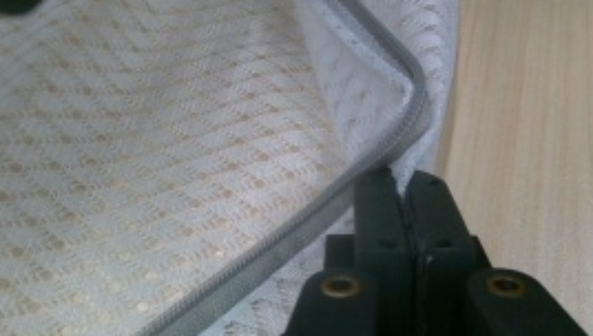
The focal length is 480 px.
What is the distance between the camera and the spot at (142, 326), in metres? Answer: 0.096 m
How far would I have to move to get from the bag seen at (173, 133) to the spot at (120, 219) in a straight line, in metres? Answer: 0.026 m
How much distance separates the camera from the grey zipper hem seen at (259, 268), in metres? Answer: 0.094 m
